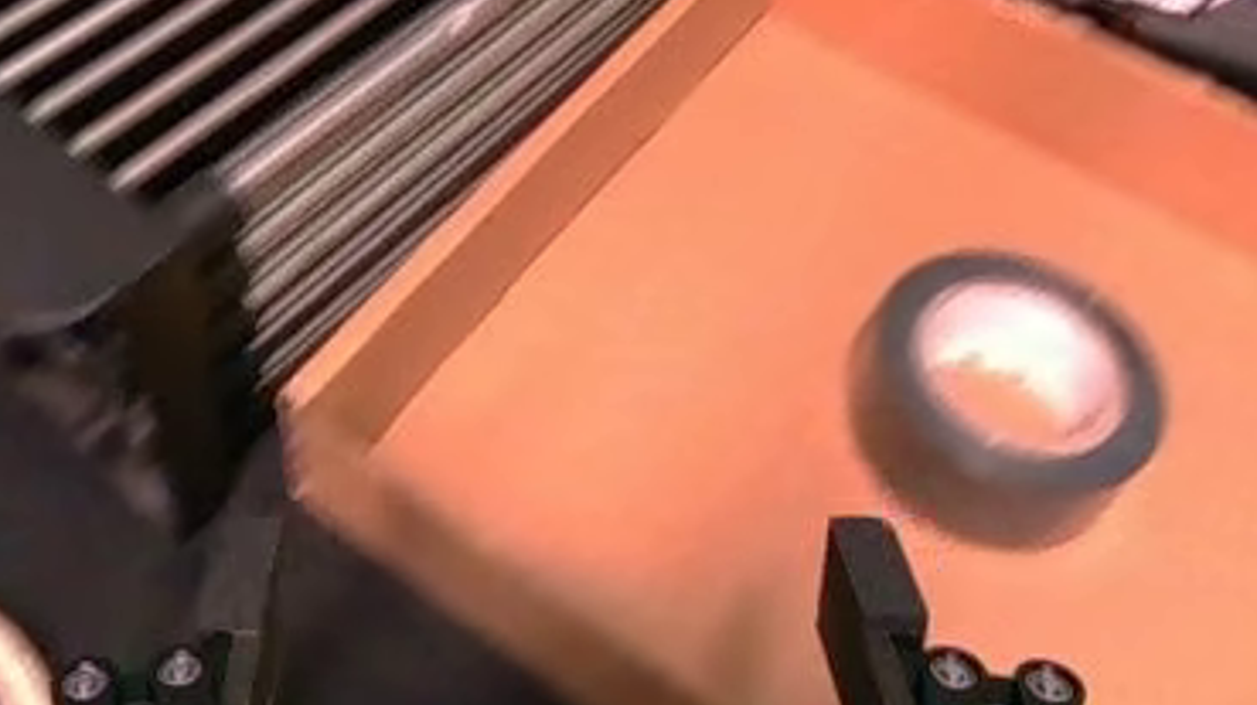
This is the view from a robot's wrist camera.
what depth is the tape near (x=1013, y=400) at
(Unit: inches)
It's roughly 11.8in from the lens.
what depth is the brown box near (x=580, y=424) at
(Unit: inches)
It's roughly 11.4in from the lens.
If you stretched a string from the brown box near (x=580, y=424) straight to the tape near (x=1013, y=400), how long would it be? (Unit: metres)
Around 0.098m.
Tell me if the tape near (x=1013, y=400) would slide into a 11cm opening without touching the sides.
yes
